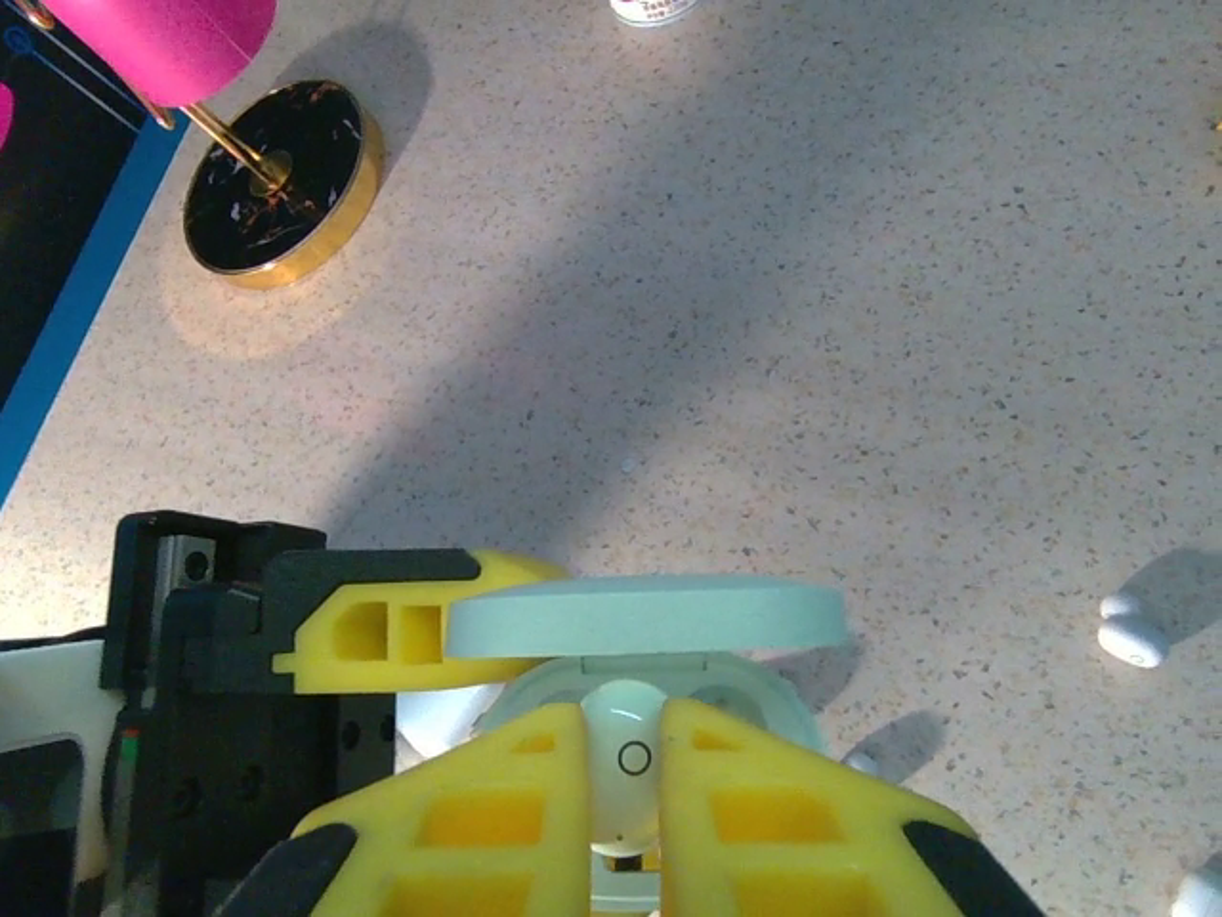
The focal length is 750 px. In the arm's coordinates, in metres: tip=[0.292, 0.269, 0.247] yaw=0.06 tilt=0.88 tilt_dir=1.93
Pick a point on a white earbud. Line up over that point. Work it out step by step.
White earbud: pixel (1131, 635)
Where the gripper would land: (821, 749)
Error right in the picture ≈ 0.112 m
Error up in the picture ≈ 0.035 m
Picture right, in the arm's axes = (cos(yaw), sin(yaw)) = (cos(0.06), sin(0.06)) = (0.998, 0.060)
Picture up, in the arm's axes = (-sin(yaw), cos(yaw)) = (-0.060, 0.998)
Move = error right × picture right + error up × picture up = 0.112 × (0.998, 0.060) + 0.035 × (-0.060, 0.998) = (0.110, 0.042) m
Goal = tip + move = (0.292, 0.269) + (0.110, 0.042) = (0.402, 0.311) m
Distance to move = √(0.110² + 0.042²) = 0.118 m
Lined up before the move (within 0.02 m)? 0.118 ≥ 0.02, so no
